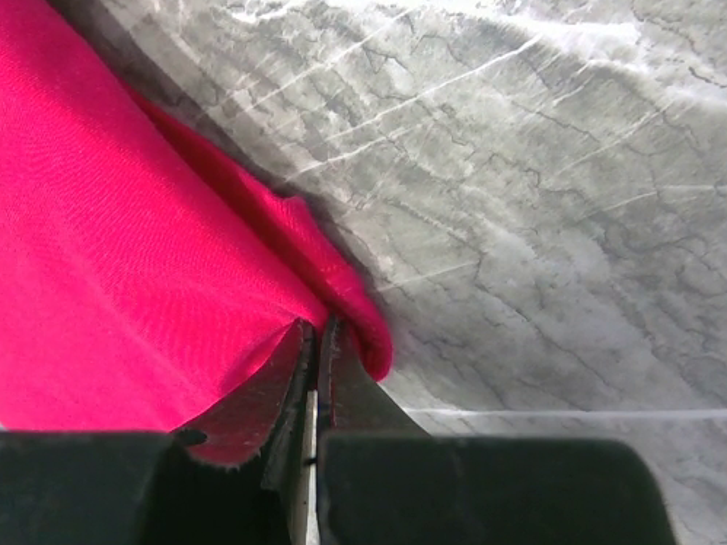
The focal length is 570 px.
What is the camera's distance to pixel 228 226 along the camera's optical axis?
138mm

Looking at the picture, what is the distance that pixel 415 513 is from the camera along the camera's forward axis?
31 mm

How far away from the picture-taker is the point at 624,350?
0.118 m

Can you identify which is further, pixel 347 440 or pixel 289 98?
pixel 289 98

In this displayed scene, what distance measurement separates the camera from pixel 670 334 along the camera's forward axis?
0.111 metres

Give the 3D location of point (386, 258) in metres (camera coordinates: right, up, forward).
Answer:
(0.005, 0.003, 0.138)

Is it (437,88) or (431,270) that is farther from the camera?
(431,270)

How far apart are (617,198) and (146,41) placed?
11.6 centimetres

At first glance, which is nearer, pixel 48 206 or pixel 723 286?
pixel 723 286

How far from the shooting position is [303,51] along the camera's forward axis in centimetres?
11.9

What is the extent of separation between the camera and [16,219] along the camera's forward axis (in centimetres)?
17.0

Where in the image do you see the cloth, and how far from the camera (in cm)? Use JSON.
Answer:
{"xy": [40, 206], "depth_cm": 15.9}

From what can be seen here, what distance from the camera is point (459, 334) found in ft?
0.456

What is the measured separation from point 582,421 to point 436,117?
7.7 cm

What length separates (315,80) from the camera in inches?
4.77

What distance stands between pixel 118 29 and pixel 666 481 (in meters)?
0.171

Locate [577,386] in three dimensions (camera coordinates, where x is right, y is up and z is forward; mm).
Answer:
(47, -25, 129)

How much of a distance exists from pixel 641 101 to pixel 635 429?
0.237 ft
